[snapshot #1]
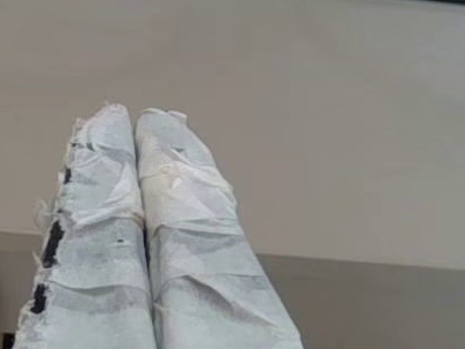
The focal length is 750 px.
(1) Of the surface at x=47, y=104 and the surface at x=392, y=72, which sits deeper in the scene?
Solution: The surface at x=392, y=72
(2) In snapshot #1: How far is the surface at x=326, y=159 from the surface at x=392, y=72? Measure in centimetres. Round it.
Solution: Around 12 centimeters
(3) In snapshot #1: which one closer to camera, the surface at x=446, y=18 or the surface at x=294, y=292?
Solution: The surface at x=294, y=292
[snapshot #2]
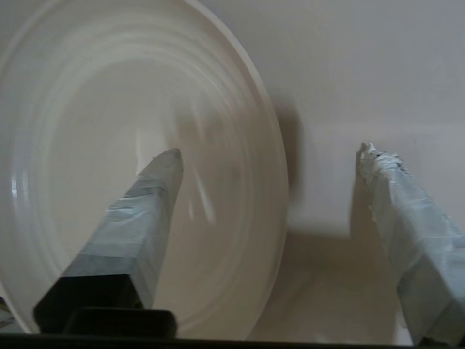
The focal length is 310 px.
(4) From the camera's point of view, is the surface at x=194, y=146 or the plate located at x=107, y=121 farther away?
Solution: The plate located at x=107, y=121
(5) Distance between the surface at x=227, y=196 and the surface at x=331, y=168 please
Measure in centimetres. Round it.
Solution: Around 5 centimeters
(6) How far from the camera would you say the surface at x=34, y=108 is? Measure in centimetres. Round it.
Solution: Around 20 centimeters
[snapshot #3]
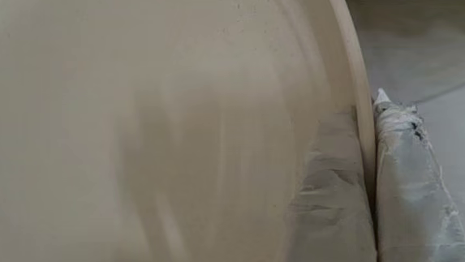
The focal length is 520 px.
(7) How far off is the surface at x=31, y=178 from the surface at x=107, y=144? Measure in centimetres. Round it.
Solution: Around 3 centimeters
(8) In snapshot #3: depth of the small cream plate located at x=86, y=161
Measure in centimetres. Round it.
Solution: Around 19 centimeters
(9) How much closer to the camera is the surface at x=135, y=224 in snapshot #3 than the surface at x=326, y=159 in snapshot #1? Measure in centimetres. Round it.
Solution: 26 centimeters
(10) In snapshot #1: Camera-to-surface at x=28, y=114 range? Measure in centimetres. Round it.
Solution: Around 40 centimeters
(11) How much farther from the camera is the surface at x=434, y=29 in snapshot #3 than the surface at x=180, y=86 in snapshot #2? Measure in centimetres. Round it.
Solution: 45 centimeters
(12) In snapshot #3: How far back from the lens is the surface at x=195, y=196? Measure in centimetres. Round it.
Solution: Around 17 centimeters
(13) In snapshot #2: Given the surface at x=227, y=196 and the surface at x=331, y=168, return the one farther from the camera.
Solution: The surface at x=227, y=196
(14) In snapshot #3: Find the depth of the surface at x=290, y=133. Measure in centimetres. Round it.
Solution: Around 15 centimeters
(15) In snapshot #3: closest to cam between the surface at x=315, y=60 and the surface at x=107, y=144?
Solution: The surface at x=315, y=60
